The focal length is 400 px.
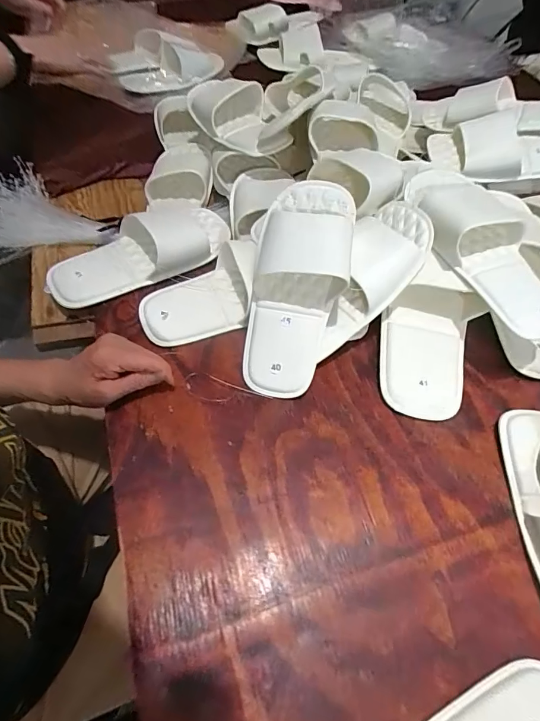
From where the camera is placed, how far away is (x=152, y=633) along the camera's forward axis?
0.316 meters

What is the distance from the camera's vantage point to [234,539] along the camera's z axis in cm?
35.5

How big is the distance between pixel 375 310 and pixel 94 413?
405 mm

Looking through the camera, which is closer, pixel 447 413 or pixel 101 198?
pixel 447 413

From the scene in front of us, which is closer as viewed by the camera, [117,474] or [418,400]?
[117,474]

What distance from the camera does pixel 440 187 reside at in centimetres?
46.6

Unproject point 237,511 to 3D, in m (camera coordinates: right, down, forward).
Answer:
(-0.030, 0.138, 0.370)

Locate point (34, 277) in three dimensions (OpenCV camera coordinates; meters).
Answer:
(-0.313, -0.110, 0.533)

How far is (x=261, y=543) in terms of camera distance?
354 millimetres

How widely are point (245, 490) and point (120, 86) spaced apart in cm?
84.8

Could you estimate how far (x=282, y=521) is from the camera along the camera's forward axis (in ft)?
1.204

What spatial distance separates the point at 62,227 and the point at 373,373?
477 mm

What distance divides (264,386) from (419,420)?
0.168 meters

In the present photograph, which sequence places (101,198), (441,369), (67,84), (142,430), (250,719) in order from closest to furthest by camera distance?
(250,719), (142,430), (441,369), (101,198), (67,84)

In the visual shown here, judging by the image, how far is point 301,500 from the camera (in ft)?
1.240

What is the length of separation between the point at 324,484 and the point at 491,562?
6.25 inches

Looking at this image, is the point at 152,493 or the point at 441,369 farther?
the point at 441,369

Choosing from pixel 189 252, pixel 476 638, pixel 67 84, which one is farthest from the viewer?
pixel 67 84

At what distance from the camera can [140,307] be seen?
47.9cm

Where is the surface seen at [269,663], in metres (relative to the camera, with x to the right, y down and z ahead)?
(-0.001, 0.232, 0.308)

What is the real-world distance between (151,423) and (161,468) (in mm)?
50

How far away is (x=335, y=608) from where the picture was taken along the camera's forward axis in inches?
13.02

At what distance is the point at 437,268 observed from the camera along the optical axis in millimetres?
453
